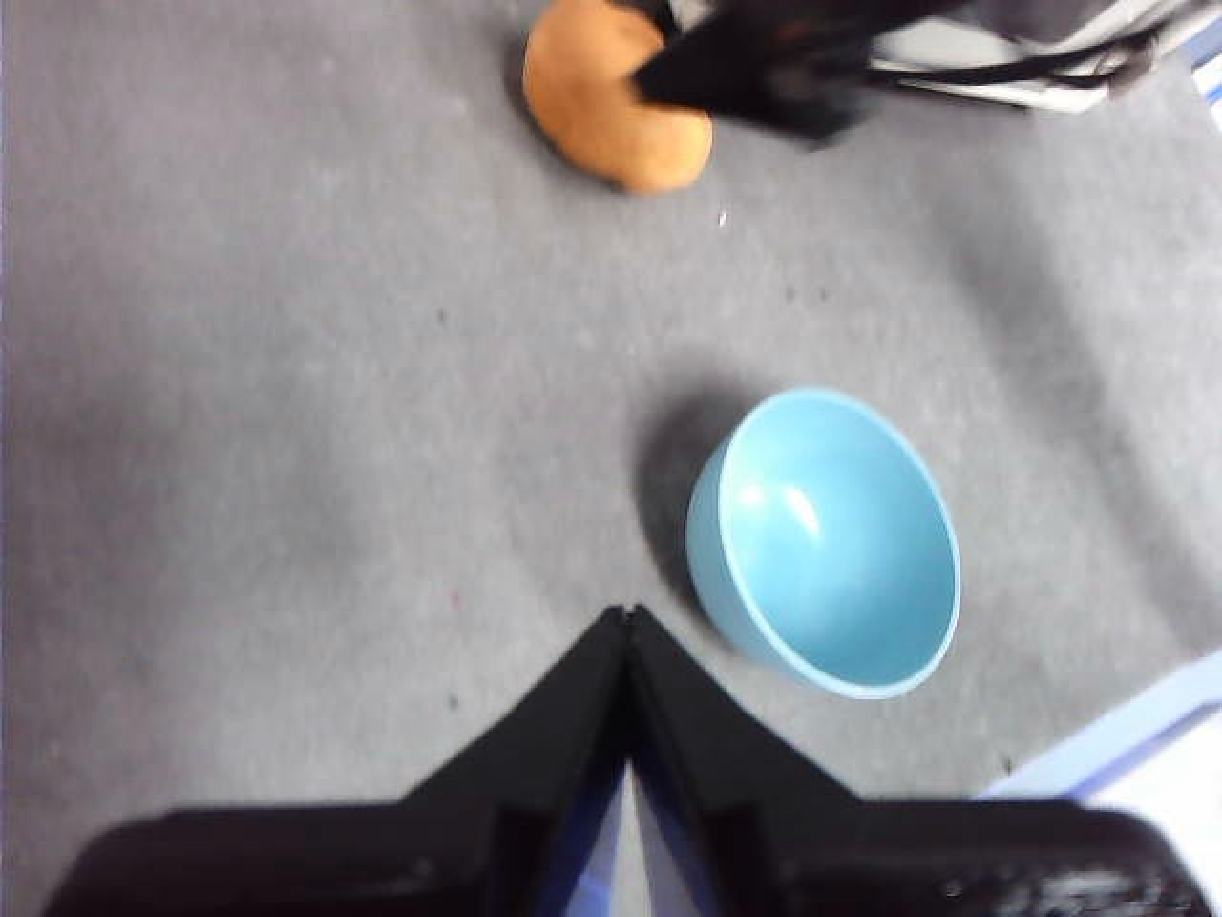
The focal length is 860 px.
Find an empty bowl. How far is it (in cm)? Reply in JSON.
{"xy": [831, 545], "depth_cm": 38.4}
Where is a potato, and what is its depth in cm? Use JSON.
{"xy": [611, 104], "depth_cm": 37.1}
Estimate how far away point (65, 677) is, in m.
0.246
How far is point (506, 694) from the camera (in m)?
0.305
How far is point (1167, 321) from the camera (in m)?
0.637
